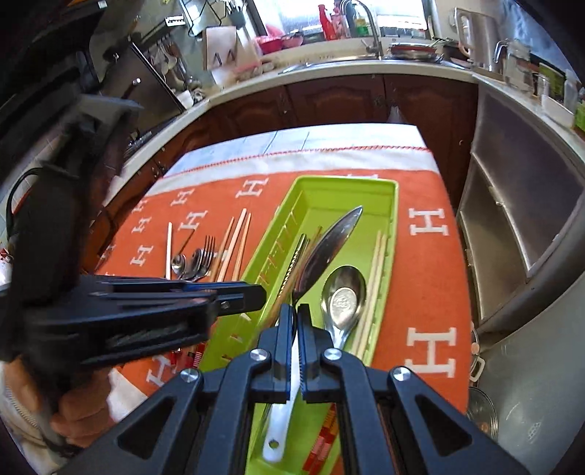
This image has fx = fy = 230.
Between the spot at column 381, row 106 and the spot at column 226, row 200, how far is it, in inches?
27.3 in
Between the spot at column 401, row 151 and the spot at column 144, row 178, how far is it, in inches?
27.6 in
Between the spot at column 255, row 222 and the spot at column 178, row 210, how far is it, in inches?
7.6 in
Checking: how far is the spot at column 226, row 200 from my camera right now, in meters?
0.355 m
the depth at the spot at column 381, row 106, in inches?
25.7 in
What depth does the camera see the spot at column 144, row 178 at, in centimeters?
56.6 cm
